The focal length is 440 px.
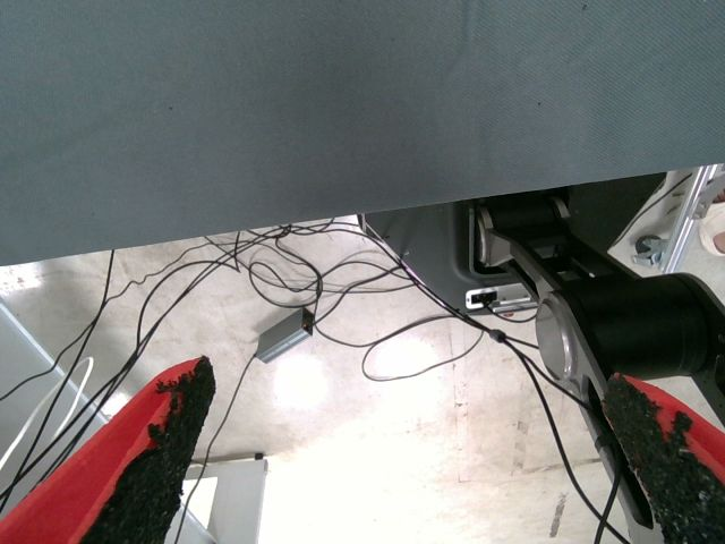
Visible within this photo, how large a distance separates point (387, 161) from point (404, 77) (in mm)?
36

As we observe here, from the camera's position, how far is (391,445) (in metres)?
1.809

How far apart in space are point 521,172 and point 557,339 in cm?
36.3

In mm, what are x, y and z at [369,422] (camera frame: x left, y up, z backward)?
(2, -562, -1703)

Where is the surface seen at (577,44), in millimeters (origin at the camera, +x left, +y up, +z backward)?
(-84, 94, -176)

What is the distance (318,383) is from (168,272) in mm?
636

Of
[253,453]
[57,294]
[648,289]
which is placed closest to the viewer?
[648,289]

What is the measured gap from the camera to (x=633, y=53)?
7.08 inches

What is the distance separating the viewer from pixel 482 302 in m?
0.975

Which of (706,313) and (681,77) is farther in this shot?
(706,313)

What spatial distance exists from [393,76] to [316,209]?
0.227ft

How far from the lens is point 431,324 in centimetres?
141.0

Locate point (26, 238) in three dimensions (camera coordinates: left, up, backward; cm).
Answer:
(16.7, 1.9, -21.2)

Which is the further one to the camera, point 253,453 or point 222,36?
point 253,453

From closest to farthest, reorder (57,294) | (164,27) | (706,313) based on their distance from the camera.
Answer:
1. (164,27)
2. (706,313)
3. (57,294)

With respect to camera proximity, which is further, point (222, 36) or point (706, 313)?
point (706, 313)

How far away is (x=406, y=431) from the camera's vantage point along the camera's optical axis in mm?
1753

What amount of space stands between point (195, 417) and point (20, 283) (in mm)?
1460

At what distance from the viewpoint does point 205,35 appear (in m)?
0.165

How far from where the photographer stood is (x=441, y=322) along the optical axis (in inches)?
55.49

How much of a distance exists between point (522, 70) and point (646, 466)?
15.6 centimetres

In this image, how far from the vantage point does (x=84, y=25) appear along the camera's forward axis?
16.0 cm

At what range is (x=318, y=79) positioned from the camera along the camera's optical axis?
0.177 m
